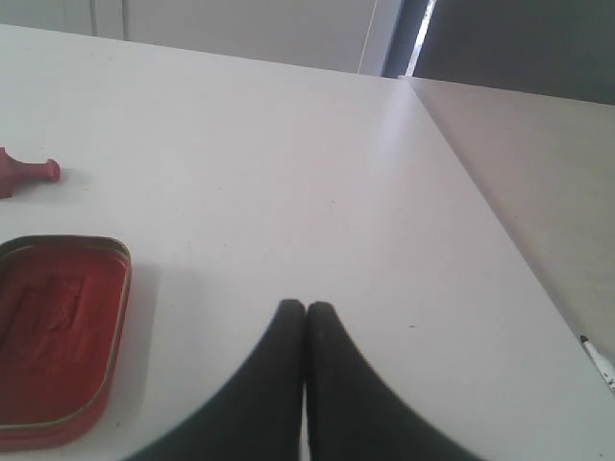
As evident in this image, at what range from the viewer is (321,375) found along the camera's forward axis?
8.1 cm

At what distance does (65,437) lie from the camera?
236 millimetres

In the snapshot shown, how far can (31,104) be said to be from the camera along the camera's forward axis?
1.674 feet

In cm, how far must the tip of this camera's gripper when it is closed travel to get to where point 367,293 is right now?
24.3

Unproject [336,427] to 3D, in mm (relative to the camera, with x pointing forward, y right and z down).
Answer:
(64, 4, 29)

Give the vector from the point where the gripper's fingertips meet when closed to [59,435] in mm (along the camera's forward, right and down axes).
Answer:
(113, -120, 79)

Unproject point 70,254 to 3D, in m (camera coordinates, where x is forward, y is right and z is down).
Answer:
(0.326, -0.161, 0.031)

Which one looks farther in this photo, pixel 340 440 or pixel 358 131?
pixel 358 131

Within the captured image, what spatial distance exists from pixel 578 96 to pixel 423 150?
0.578 metres

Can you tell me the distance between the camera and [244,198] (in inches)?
16.96

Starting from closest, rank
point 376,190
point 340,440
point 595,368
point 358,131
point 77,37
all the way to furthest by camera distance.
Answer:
point 340,440, point 595,368, point 376,190, point 358,131, point 77,37

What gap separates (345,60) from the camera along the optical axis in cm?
102.2

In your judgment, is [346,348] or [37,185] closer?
[346,348]

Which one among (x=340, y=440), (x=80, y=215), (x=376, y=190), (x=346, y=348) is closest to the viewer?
(x=340, y=440)

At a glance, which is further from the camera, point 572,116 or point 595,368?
point 572,116

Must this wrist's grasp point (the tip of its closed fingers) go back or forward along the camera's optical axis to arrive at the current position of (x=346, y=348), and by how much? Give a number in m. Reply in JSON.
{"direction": "back", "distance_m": 0.033}

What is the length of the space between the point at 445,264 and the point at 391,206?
0.276 ft

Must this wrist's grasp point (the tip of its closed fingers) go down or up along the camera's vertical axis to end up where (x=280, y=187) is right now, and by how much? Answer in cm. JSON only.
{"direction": "up", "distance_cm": 5.3}

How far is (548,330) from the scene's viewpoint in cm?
35.2

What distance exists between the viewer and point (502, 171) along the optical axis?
1.836ft

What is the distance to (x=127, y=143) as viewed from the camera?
1.560 ft

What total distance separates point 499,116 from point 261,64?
0.356 metres

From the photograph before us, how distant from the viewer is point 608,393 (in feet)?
1.029

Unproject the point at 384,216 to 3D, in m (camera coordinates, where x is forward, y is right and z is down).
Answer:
(0.440, 0.073, 0.007)

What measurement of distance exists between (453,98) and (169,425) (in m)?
0.627

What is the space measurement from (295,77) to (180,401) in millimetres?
518

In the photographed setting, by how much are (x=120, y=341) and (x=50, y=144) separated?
0.820 ft
